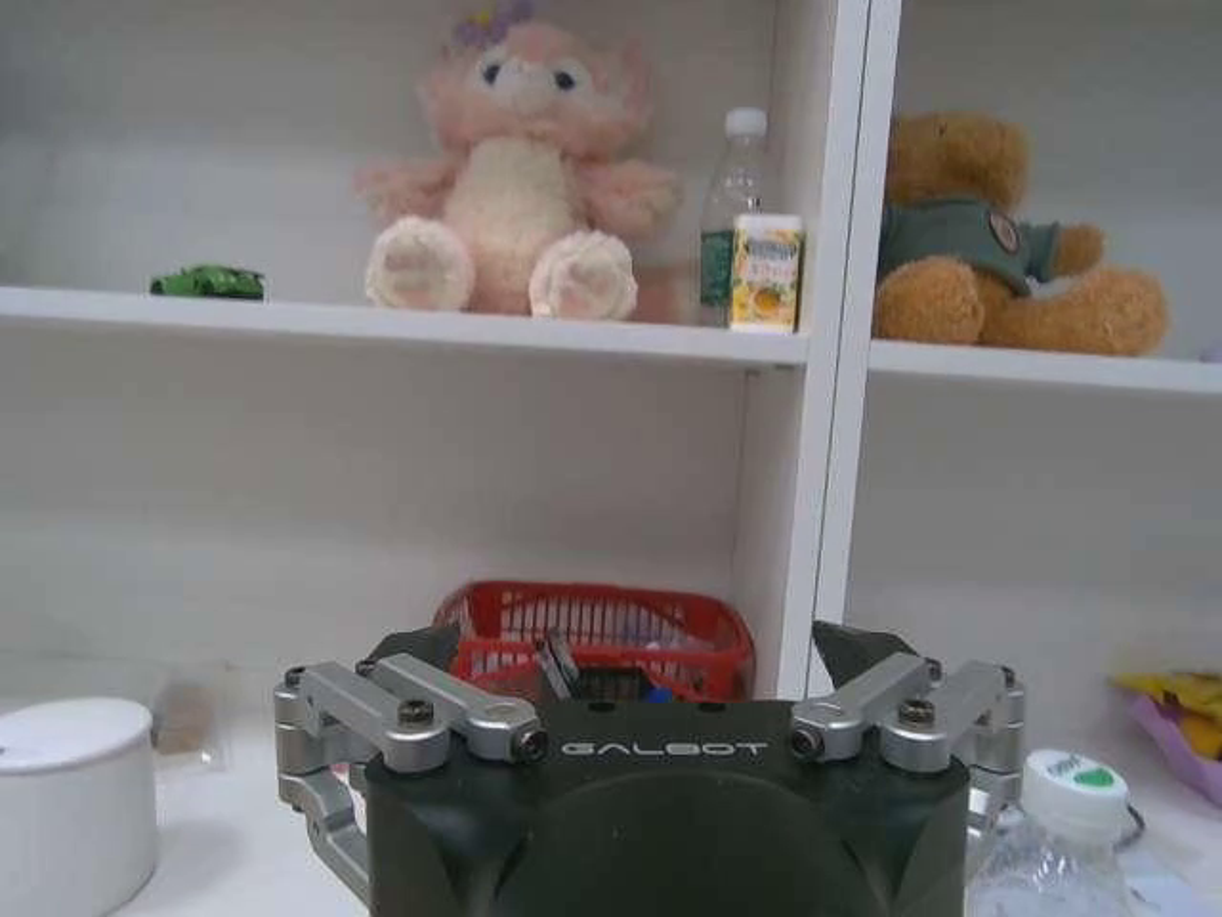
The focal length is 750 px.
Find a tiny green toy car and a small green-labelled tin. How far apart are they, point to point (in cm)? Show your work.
Tiny green toy car: at (209, 281), depth ≈ 48.6 cm
Small green-labelled tin: at (768, 274), depth ≈ 49.0 cm
Gap across the image ≈ 36.8 cm
Depth gap = 49.0 - 48.6 = 0.4 cm
Distance = √(gap across the image² + depth gap²) = √(36.8² + 0.4²) = 36.8 cm
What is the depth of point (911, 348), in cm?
46.3
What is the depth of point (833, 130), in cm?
45.2
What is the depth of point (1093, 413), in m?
0.70
